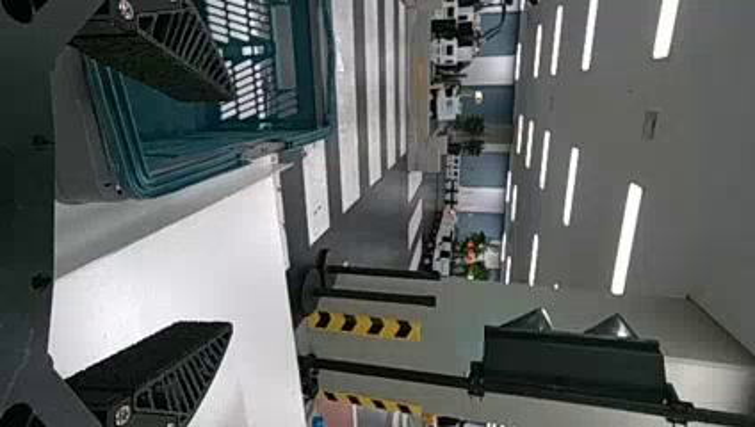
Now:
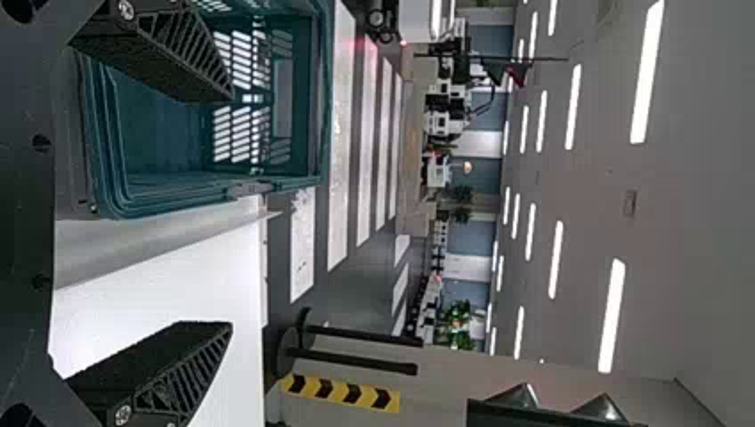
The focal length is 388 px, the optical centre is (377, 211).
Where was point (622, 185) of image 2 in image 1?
[642, 106]
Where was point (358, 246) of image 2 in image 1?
[371, 186]
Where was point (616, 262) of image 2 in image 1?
[633, 187]
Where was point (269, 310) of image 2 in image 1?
[290, 254]
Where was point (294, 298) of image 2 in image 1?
[313, 240]
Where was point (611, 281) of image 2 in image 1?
[627, 207]
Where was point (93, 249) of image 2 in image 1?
[120, 218]
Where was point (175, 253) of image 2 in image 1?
[196, 214]
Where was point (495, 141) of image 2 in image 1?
[507, 66]
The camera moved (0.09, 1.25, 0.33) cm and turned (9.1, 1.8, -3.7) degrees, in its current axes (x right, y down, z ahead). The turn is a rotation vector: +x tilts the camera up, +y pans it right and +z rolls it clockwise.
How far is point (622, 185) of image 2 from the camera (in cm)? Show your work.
Match in image 1: (642, 106)
Lens distortion: small
Corrected for the turn = (642, 106) rotated by (-9.1, -1.8, 3.7) degrees = (622, 187)
Parallax in y = 187 - 185 = 2 px, too small to triangulate
Depth ≈ 390.0 cm
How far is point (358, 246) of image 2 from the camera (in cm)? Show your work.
Match in image 1: (371, 186)
Lens distortion: small
Corrected for the turn = (371, 186) rotated by (-9.1, -1.8, 3.7) degrees = (358, 247)
Parallax in y = 247 - 246 = 1 px, too small to triangulate
Depth ≈ 430.2 cm
